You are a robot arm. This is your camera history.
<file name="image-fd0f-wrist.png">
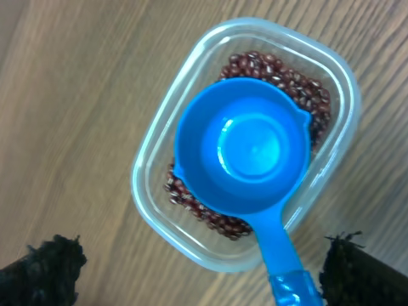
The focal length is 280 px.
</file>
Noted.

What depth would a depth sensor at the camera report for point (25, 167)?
About 0.339 metres.
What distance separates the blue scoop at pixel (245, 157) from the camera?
About 0.209 metres.
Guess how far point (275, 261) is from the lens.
About 0.157 metres.
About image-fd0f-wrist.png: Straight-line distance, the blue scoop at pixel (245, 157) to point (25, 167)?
About 0.284 metres.
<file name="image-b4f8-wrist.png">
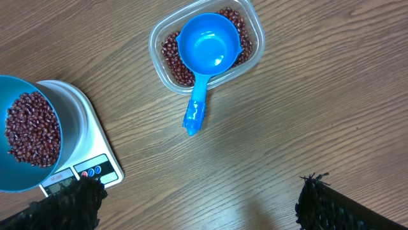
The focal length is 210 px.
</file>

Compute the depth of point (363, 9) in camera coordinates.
About 0.343 metres.
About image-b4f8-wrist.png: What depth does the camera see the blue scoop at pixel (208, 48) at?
About 0.327 metres.
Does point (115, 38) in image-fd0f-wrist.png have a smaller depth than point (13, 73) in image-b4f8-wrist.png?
Yes.
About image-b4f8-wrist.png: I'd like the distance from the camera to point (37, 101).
About 0.333 metres.
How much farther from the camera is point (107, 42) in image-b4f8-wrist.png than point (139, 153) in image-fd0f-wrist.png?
0.172 metres.
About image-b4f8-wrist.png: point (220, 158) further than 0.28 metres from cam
Yes.
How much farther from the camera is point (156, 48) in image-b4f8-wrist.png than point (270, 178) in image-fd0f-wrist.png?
0.107 metres.
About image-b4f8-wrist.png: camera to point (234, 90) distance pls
About 0.366 metres.
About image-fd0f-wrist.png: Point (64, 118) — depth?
About 0.318 metres.
